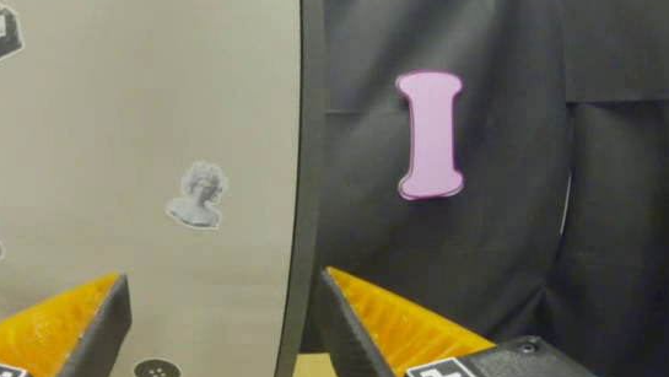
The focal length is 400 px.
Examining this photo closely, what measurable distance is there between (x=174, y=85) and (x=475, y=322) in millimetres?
935

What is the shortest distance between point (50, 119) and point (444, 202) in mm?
768

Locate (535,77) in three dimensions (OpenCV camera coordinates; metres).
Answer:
(0.514, -0.267, 0.842)

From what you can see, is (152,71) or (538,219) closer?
(152,71)

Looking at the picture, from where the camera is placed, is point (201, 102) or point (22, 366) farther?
point (201, 102)

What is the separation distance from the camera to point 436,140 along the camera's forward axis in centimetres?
82.3

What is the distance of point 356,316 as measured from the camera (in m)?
0.124

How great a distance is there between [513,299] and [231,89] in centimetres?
94.1

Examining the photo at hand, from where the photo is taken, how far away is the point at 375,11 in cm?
79.1

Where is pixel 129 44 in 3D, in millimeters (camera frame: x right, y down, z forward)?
(-129, -104, 210)

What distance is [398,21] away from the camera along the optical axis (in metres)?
0.797

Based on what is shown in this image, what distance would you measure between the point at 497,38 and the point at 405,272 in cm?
63.1

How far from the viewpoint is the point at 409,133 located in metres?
0.811

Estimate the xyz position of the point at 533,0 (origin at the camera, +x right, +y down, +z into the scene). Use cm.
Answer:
(56.6, -49.8, 82.7)

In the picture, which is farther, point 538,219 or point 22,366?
point 538,219

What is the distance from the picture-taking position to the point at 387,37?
2.611 ft

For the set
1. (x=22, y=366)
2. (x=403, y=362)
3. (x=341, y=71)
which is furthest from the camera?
(x=341, y=71)

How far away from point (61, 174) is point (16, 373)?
20.8cm

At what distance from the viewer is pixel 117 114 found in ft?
0.719

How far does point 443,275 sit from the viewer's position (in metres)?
0.858

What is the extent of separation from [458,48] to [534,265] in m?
0.615

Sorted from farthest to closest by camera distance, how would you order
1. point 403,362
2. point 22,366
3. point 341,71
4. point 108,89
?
point 341,71
point 108,89
point 403,362
point 22,366

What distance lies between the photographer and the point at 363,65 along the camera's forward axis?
792mm
